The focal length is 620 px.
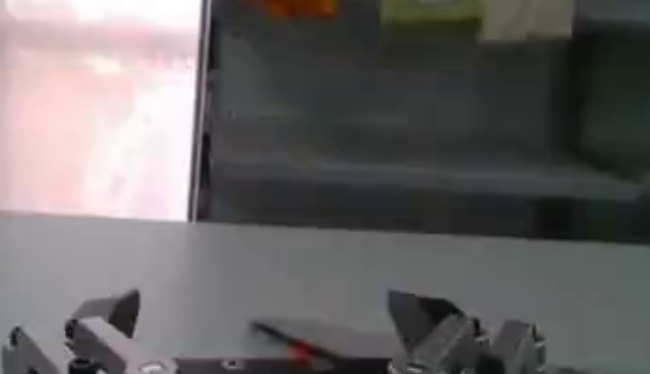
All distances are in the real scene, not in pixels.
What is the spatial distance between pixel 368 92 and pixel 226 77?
14.32 inches

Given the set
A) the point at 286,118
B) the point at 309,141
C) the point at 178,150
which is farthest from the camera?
the point at 178,150

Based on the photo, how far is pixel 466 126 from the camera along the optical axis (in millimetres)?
1676

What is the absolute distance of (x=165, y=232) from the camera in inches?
24.56

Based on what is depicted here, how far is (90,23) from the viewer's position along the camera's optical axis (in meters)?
1.603

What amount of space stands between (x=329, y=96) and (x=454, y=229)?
48.7 centimetres

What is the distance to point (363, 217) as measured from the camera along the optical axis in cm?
164.3

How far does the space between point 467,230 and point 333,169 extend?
61.8 centimetres

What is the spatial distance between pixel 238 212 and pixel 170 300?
1.093 m

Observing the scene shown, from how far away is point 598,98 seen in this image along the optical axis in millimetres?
1580

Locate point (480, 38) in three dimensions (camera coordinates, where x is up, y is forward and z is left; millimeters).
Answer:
(283, 1211, -290)

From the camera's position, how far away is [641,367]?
49.8cm

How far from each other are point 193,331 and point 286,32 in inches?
45.94

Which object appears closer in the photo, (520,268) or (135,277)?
(135,277)

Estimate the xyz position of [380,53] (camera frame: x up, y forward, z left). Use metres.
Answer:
(0.337, 1.572, -0.133)

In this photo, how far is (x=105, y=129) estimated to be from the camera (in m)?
1.684

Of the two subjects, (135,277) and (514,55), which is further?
(514,55)

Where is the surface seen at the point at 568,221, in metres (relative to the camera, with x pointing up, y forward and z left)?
(-0.083, 1.661, -0.601)

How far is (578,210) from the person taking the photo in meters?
1.622

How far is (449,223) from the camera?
1695 mm

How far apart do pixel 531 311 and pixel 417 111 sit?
111.4 centimetres

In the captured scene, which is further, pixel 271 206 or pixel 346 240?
pixel 271 206

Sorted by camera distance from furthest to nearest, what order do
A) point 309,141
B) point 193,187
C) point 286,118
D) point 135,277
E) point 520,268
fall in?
point 286,118 → point 309,141 → point 193,187 → point 520,268 → point 135,277
